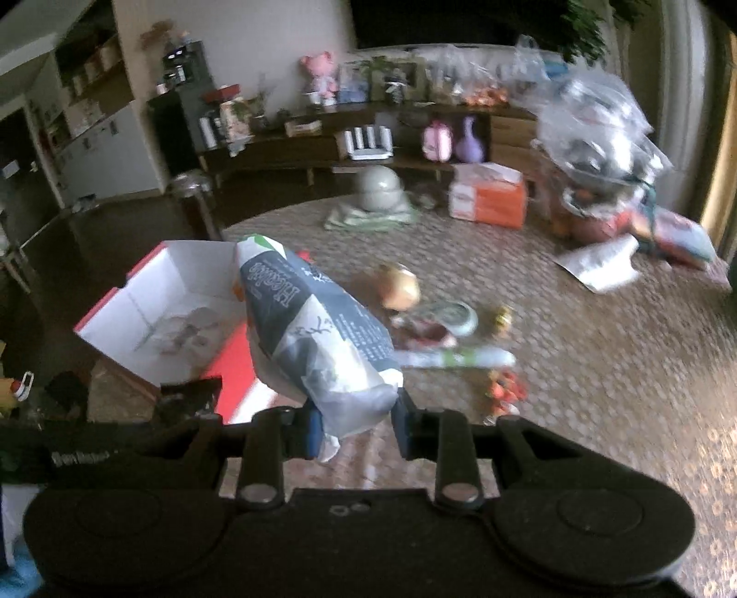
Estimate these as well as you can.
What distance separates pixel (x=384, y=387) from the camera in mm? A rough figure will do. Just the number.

109

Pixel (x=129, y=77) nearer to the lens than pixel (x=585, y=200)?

No

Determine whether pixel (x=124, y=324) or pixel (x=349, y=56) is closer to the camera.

pixel (x=124, y=324)

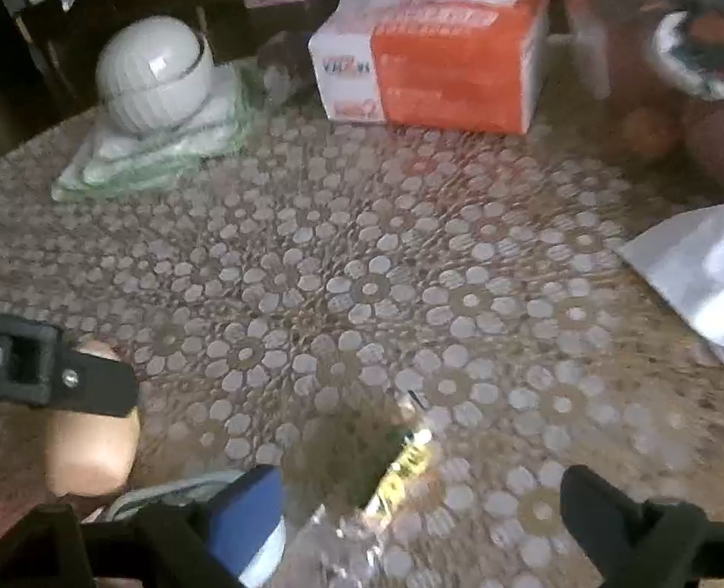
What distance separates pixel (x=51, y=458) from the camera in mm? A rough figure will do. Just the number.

208

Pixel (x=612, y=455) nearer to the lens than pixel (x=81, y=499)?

Yes

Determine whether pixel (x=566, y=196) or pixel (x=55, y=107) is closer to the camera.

pixel (x=566, y=196)

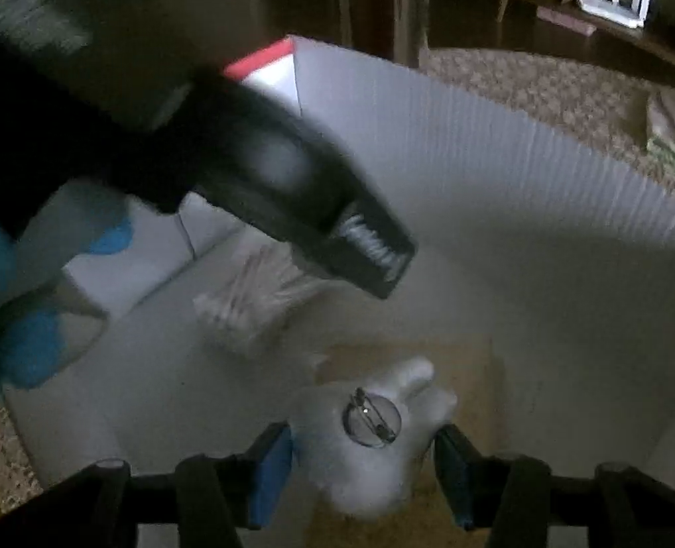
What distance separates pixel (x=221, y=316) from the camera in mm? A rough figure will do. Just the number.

245

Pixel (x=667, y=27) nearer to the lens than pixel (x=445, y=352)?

No

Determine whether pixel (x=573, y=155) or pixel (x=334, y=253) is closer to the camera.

pixel (x=334, y=253)

